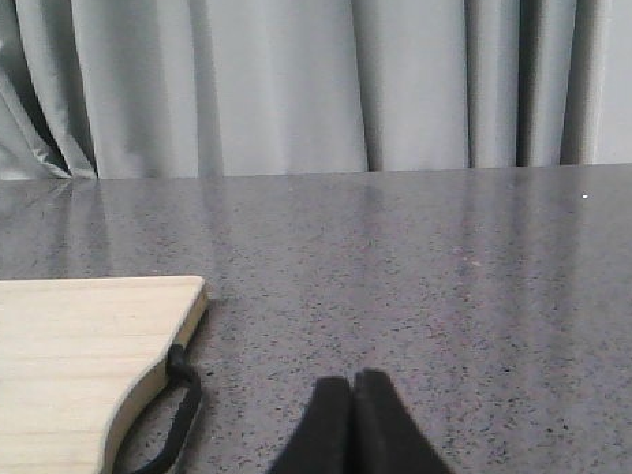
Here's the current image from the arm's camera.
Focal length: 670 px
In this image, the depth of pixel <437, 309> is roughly 38.4 centimetres.
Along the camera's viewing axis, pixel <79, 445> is 25.3 centimetres out.
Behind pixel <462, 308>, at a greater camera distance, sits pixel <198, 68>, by 33.3 centimetres.
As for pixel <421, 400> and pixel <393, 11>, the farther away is pixel <393, 11>.
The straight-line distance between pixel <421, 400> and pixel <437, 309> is 9.6 centimetres.
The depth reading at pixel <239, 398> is 30.7 centimetres.
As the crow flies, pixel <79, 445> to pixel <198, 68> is 53.0 centimetres.
